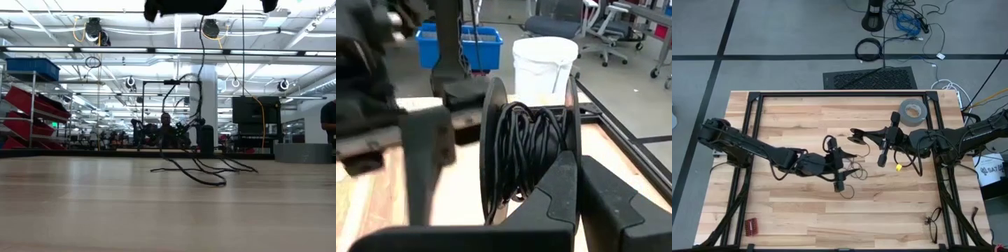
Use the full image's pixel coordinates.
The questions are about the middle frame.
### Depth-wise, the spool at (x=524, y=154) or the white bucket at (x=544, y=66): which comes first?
The spool.

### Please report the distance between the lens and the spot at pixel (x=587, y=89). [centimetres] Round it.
275cm.

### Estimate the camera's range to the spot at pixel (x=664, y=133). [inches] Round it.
83in.

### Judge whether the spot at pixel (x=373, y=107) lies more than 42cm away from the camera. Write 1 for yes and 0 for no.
0

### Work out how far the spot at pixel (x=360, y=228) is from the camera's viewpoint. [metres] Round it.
0.46m.

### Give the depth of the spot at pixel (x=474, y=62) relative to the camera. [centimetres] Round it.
200cm.

